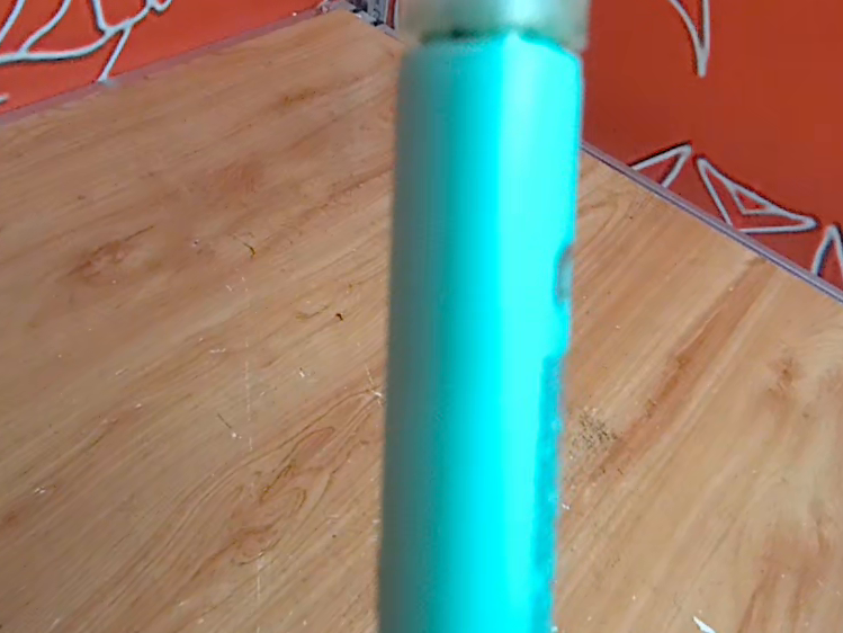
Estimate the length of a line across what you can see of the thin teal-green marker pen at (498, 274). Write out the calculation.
True size ≈ 1.4 cm
Endpoints: (391, 269), (568, 278)
Size in pixels = sqrt((568 - 391)^2 + (278 - 269)^2) = 177 px
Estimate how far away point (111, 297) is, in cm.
43.7
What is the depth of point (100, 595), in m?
0.320
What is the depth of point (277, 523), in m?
0.357
